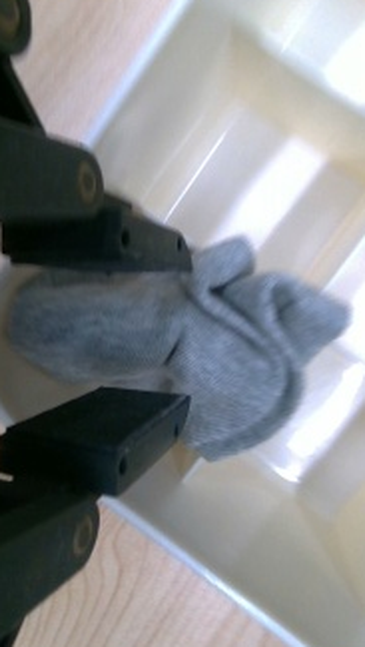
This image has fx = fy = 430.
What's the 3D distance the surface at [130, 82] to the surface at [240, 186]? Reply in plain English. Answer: The actual distance between the surface at [130, 82] and the surface at [240, 186] is close to 8.1 cm.
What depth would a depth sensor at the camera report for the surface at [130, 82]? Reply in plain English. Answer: Relative to the camera, the surface at [130, 82] sits at a depth of 9.1 cm.
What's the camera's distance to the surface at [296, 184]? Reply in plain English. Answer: From where the picture was taken, the surface at [296, 184] is about 16.3 cm away.
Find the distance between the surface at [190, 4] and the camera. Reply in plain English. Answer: Along the camera's viewing axis, the surface at [190, 4] is 9.0 cm out.
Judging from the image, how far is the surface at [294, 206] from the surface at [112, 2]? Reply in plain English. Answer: The surface at [294, 206] and the surface at [112, 2] sit about 11.0 cm from each other.
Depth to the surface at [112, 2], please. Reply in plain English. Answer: The surface at [112, 2] lies at roughly 16.5 cm from the camera.
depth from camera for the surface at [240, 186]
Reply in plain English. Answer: The distance between the lens and the surface at [240, 186] is 16.5 cm.
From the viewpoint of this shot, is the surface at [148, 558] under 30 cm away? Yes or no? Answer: yes
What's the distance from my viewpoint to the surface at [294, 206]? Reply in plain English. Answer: By my estimate, the surface at [294, 206] is 16.4 cm from the camera.
